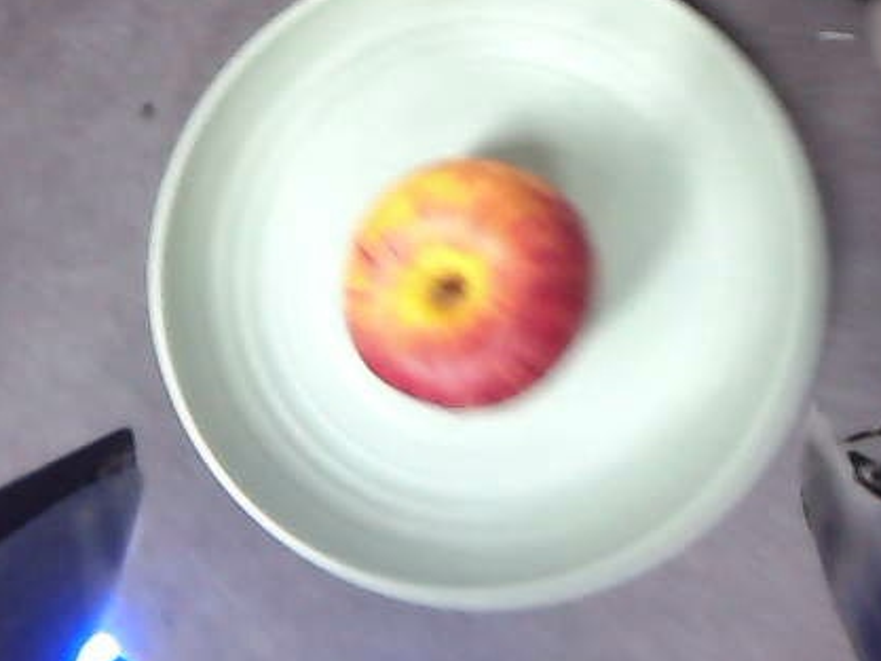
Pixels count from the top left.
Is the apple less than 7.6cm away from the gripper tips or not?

no

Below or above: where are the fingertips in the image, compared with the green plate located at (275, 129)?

below

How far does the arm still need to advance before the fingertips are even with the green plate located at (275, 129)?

18.1cm

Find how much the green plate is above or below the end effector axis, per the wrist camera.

up: 0.6cm

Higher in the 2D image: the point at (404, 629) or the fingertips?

the fingertips

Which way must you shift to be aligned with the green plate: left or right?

left

